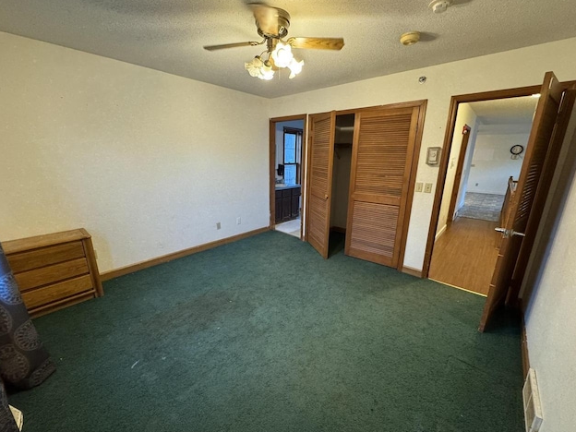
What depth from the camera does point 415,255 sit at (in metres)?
2.95

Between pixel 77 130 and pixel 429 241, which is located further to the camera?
pixel 429 241

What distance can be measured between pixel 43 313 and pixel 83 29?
238 centimetres

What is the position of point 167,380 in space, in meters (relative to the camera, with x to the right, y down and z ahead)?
(-0.78, 1.07, 1.56)

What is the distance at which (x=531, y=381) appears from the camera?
1.39m

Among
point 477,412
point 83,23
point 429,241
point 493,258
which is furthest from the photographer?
point 493,258

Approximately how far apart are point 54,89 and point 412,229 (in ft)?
12.8

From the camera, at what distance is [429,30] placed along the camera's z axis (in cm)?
177

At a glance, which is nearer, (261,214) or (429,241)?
(429,241)

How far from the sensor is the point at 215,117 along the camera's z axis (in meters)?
3.43

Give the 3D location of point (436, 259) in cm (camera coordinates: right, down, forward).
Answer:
(209, 62, 342)

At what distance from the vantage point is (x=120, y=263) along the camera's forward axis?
9.30ft

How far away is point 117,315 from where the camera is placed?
216cm

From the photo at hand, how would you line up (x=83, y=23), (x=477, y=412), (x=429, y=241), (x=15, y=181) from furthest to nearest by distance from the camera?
(x=429, y=241) → (x=15, y=181) → (x=83, y=23) → (x=477, y=412)

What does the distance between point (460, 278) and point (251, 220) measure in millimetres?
3105

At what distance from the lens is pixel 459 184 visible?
5.09m

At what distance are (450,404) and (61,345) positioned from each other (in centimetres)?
269

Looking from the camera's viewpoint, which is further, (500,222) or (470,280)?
(500,222)

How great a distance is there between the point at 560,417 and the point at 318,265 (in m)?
2.32

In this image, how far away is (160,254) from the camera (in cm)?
318

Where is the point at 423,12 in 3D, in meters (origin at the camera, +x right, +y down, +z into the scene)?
(0.86, -1.29, 1.54)

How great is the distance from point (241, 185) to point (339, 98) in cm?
194

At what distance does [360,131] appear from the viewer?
308cm
